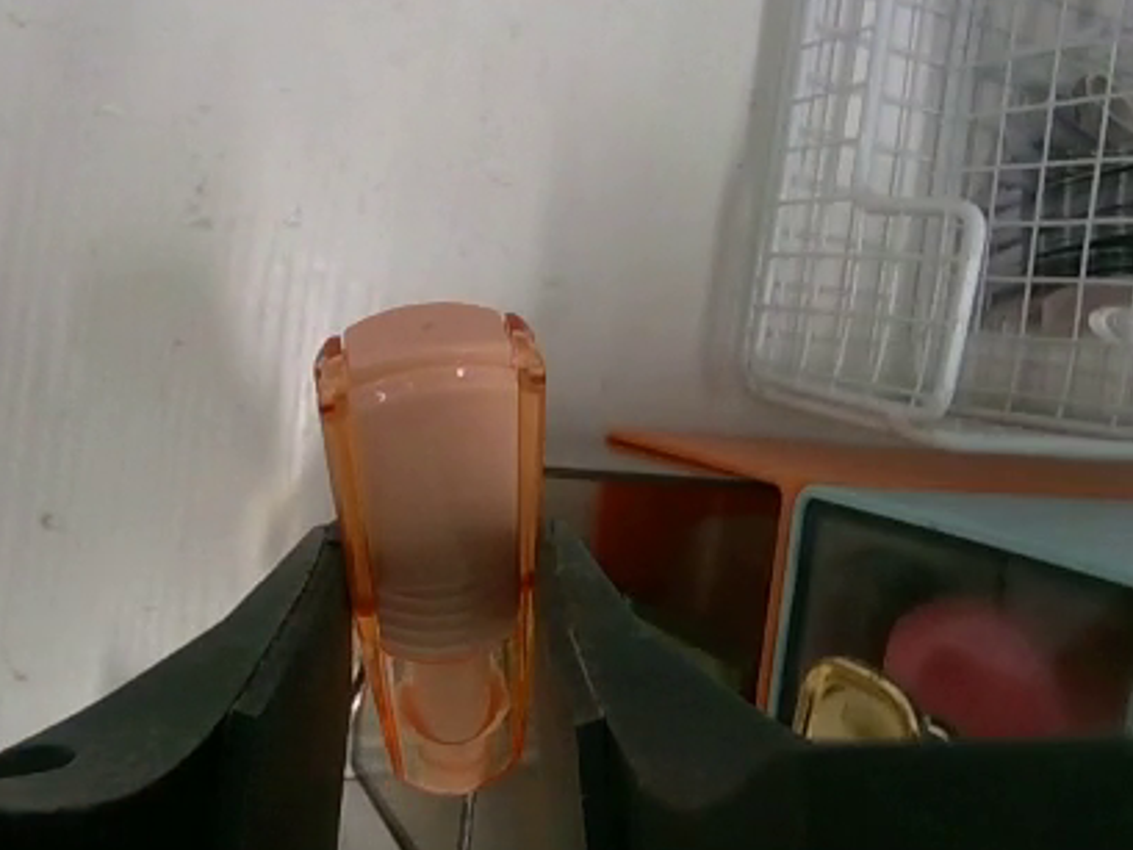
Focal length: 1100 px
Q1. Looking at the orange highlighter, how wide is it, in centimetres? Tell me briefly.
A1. The orange highlighter: about 2.4 cm.

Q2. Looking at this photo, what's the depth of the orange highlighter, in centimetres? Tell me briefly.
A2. 12.3 cm or so.

